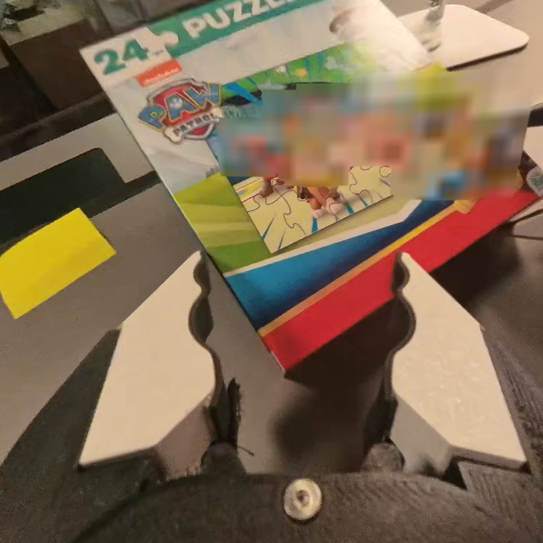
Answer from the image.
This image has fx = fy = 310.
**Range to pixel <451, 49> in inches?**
13.4

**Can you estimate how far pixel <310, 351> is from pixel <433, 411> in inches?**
2.9

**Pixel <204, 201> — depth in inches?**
6.4

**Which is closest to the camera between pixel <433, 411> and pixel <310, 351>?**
pixel <433, 411>

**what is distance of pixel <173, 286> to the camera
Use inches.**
4.4

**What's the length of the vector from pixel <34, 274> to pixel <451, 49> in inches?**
18.2

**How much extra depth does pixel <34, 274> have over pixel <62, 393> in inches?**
7.2

